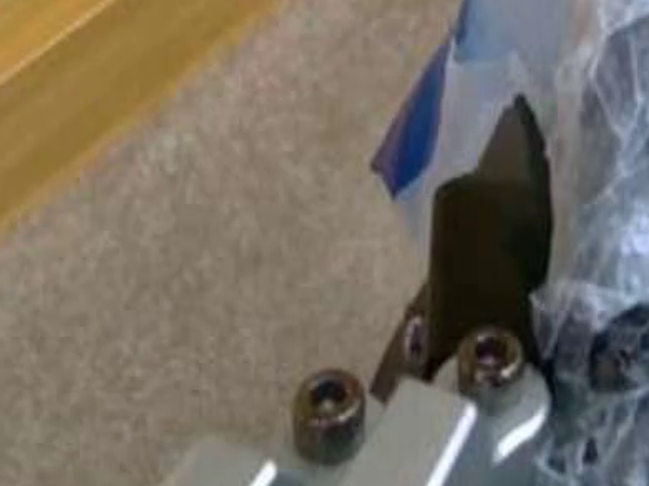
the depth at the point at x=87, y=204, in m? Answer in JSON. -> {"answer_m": 0.548}
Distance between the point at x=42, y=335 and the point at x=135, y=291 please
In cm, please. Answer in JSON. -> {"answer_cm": 5.3}
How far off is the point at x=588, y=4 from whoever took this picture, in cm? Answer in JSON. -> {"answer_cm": 11.1}
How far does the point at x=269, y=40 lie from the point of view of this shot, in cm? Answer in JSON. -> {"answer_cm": 60.9}
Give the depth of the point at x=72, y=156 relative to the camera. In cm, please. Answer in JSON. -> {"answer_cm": 54.3}
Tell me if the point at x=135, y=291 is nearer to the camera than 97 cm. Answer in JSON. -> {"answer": true}
